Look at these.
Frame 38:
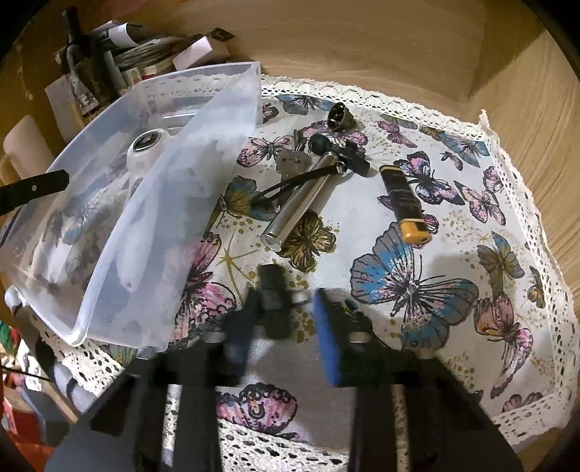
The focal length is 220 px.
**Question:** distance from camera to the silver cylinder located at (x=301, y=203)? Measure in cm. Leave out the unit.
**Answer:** 15.3

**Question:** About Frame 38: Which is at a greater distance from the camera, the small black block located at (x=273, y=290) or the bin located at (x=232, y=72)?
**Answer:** bin

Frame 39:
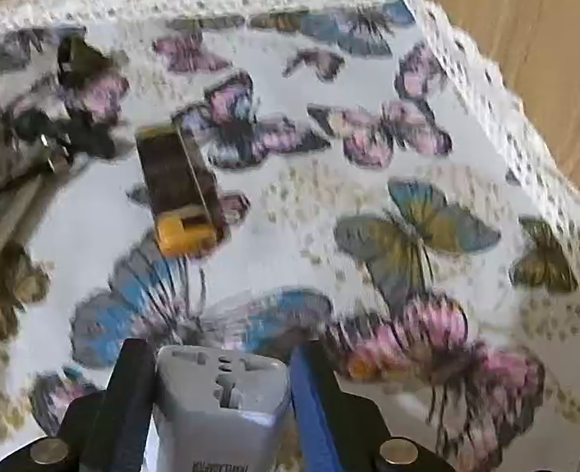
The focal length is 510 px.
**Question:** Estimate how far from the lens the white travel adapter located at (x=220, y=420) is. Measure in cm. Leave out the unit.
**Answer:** 10.5

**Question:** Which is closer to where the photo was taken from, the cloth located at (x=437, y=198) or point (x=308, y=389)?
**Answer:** point (x=308, y=389)

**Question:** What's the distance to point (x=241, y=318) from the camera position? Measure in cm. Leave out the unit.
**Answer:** 18.6

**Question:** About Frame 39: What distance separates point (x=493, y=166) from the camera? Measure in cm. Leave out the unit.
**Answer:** 24.9

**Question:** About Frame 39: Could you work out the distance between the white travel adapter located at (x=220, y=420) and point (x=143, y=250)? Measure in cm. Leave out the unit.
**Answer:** 11.7

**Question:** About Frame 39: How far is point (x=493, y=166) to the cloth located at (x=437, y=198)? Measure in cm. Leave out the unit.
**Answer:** 4.5

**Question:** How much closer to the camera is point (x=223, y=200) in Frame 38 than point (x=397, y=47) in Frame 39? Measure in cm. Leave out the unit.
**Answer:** 15.2

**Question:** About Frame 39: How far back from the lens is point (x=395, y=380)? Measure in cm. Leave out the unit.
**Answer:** 17.3

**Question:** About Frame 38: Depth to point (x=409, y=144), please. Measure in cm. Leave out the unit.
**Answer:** 21.3

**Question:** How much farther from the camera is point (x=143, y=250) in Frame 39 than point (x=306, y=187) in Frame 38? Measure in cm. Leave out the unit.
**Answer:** 4.8

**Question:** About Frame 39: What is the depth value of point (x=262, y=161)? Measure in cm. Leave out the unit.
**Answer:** 24.5

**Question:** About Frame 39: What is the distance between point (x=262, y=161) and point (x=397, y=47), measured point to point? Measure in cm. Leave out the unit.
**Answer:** 14.6

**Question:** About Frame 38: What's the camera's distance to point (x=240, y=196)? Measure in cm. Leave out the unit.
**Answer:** 16.9

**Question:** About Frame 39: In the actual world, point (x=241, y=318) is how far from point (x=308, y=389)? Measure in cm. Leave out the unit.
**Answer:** 8.8

